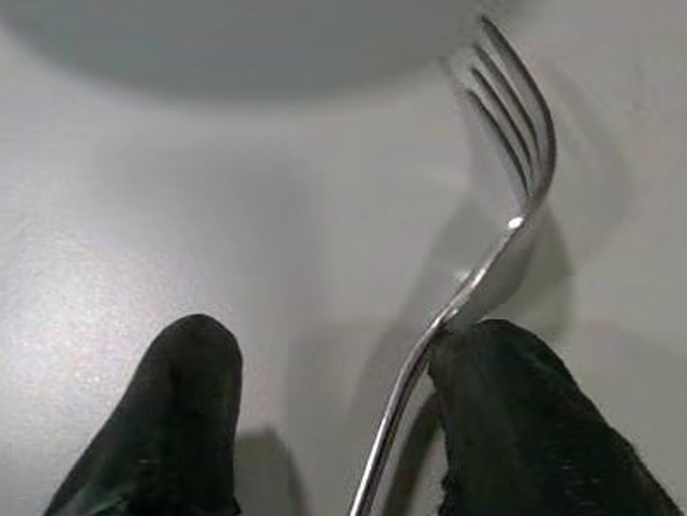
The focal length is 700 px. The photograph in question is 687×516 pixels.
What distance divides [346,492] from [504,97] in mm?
90

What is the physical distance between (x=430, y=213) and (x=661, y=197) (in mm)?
45

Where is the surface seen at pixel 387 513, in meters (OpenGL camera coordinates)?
(0.006, -0.039, -0.104)

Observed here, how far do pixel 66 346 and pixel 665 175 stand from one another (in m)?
0.119

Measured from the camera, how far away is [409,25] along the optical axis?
0.160m

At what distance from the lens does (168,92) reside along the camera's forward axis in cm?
15.1

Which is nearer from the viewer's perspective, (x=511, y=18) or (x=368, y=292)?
(x=368, y=292)

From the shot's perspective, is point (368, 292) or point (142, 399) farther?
point (368, 292)

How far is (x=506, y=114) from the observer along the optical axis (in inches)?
5.86

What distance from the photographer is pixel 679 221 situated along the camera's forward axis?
13.7 cm

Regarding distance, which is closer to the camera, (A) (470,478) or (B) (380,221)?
(A) (470,478)

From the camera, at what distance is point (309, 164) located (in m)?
0.142

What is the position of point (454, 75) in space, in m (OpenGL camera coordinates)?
(0.023, 0.039, -0.154)

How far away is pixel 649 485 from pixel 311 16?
12.7 cm

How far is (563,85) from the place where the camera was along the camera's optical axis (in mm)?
153

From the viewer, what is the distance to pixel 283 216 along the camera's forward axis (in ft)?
0.444

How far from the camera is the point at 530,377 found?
0.259 ft

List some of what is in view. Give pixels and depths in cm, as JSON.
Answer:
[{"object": "silver fork", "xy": [461, 304], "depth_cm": 12.5}]
